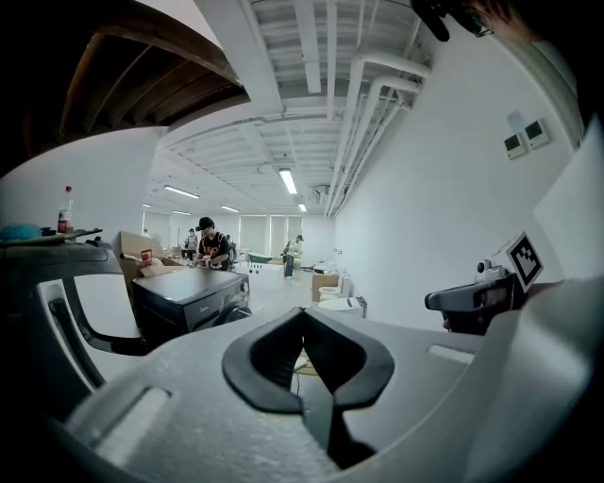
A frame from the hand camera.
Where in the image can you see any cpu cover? I can't see the cpu cover here.
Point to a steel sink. I can't see the steel sink here.
